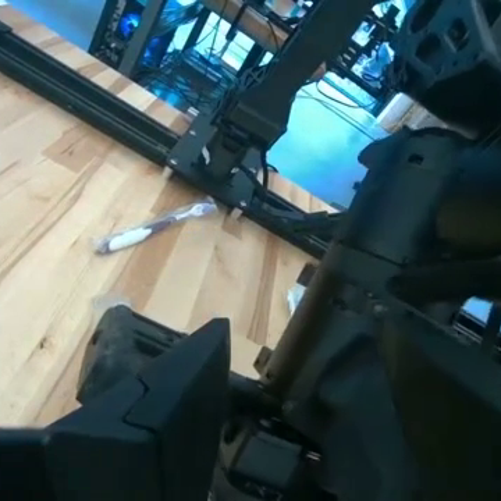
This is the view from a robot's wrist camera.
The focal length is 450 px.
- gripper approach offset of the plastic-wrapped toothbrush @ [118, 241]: 0.336 meters
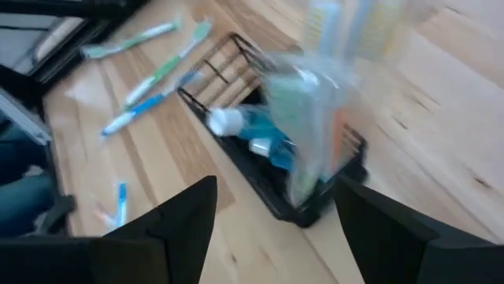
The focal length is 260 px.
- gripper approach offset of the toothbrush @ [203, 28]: 0.325 meters
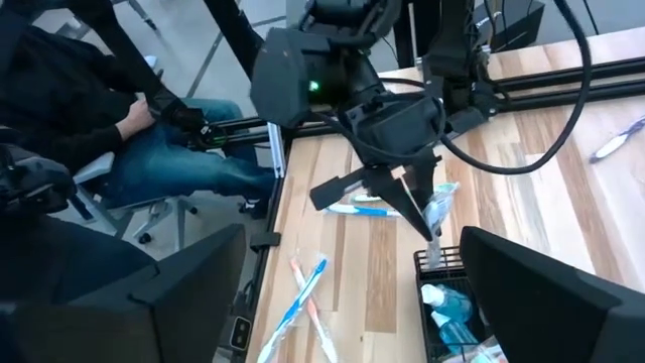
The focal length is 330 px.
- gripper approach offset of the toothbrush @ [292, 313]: 0.312 meters
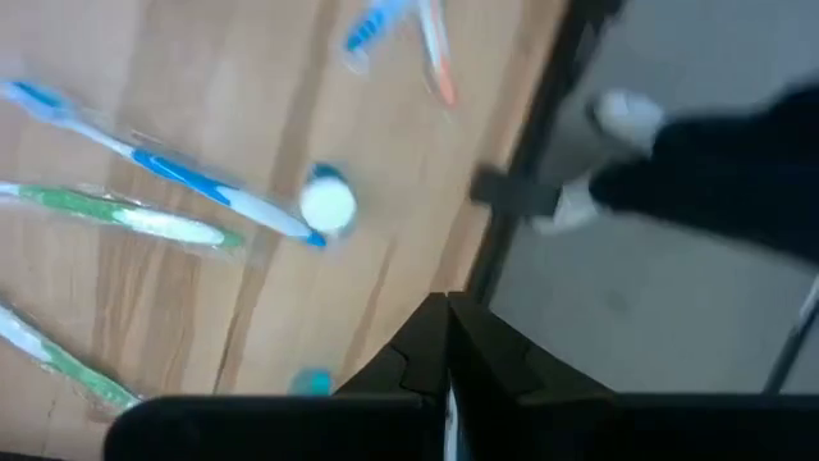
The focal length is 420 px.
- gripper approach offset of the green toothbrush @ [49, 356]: 0.111 meters
